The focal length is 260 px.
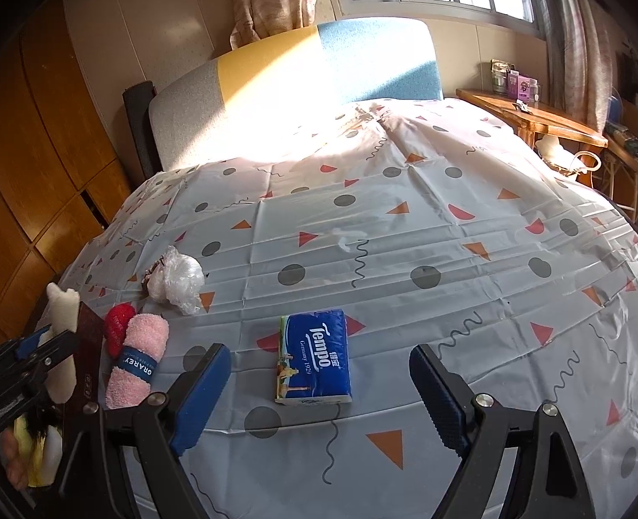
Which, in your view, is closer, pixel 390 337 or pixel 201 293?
pixel 390 337

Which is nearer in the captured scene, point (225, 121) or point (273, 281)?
point (273, 281)

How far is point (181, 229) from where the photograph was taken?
42.5cm

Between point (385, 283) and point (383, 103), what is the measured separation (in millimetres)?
526

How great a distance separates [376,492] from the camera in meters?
0.116

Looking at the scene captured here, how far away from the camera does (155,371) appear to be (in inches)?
8.60

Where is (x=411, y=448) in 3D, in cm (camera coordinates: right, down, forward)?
(6.5, 13.0, 13.5)

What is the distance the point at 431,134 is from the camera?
15.45 inches

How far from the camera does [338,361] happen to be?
174 millimetres

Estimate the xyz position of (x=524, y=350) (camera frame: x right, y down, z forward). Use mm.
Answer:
(177, 74, 157)

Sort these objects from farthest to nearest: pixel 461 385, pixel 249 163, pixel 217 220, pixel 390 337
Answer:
pixel 249 163
pixel 217 220
pixel 390 337
pixel 461 385

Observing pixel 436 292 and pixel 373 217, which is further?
pixel 373 217

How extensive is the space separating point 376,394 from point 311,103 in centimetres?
86.0

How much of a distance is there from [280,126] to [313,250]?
27.35 inches

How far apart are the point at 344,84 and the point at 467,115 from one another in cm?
42.8

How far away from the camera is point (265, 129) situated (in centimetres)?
81.5

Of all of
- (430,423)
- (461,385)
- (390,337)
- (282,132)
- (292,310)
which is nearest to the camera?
(461,385)

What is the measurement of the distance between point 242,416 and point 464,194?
0.372 m

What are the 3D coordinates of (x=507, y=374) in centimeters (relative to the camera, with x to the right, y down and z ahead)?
(15.2, 8.9, 15.0)

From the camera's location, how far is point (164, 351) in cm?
23.6

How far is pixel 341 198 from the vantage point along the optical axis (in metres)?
0.367

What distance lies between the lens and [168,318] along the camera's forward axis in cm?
26.9

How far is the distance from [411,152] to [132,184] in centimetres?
157.1
